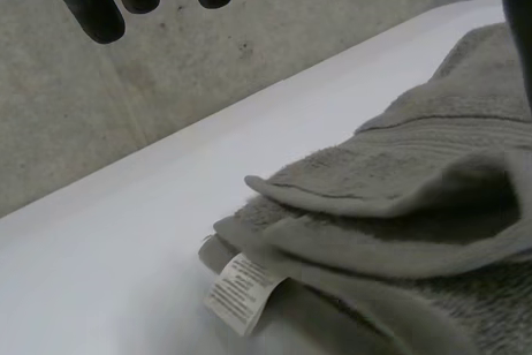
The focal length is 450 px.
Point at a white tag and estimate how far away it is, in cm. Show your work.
Position in the image: (243, 294)
Edges: (223, 321), (258, 266)
Apparent size = √((258 − 223)² + (321 − 266)²) = 65 px
True size ≈ 3.6 cm
Distance from the camera = focal length × true size ÷ apparent size = 450 × 3.6 ÷ 65 = 24.9 cm
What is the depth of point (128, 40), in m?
0.643
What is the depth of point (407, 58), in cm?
62.2
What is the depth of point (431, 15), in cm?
85.4
